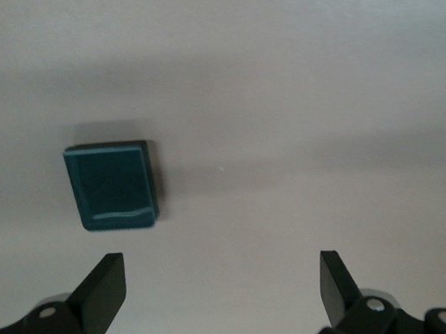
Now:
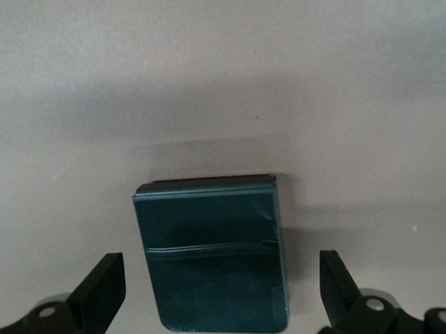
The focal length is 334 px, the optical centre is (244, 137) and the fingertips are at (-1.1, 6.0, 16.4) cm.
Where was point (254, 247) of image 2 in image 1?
[133, 180]
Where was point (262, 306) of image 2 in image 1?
[139, 213]
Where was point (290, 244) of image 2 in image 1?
[157, 179]
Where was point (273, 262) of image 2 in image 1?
[143, 188]
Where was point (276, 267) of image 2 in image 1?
[145, 191]
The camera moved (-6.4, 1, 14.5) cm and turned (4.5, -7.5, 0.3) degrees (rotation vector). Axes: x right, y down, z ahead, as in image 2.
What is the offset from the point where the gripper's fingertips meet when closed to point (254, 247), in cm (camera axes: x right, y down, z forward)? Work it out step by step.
In image 1: (133, 180)
Lens distortion: small
Corrected for the turn = (133, 180) rotated by (-4.5, 7.5, -0.3) degrees = (179, 206)
Disparity in x = 179 − 254 = -75 px
Pixels from centre = 179 − 244 = -65 px
Depth = (focal length × move right − pixels from centre × move ahead) / disparity = (334 × (-6.4) − (-65) × 14.5) / (-75) = (-2137.6 − (-942.5)) / (-75) = -1195.1 / (-75) = 15.9 cm
Right of the camera = (x − centre x) × depth / focal length = (254 − 244) × 15.9 / 334 = 0.5 cm
Down from the camera = (y − centre y) × depth / focal length = (247 − 137) × 15.9 / 334 = 5.2 cm
Offset = (right, down, depth) − fingertips = (0.5, 5.2, 15.9) − (-1.1, 6.0, 16.4) = (1.6, -0.8, -0.5) cm
Would the fingertips close on that exact spot? yes
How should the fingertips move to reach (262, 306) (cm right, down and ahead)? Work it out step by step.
In image 1: (139, 213)
Lens distortion: small
Corrected for the turn = (139, 213) rotated by (-4.5, 7.5, -0.3) degrees = (184, 239)
Disparity in x = 184 − 262 = -78 px
Pixels from centre = 184 − 244 = -60 px
Depth = (focal length × move right − pixels from centre × move ahead) / disparity = (334 × (-6.4) − (-60) × 14.5) / (-78) = (-2137.6 − (-870)) / (-78) = -1267.6 / (-78) = 16.3 cm
Right of the camera ≈ 0.9 cm
Down from the camera ≈ 8.4 cm
Offset = (right, down, depth) − fingertips = (0.9, 8.4, 16.3) − (-1.1, 6.0, 16.4) = (2.0, 2.4, -0.1) cm
Would the fingertips close on that exact spot? no
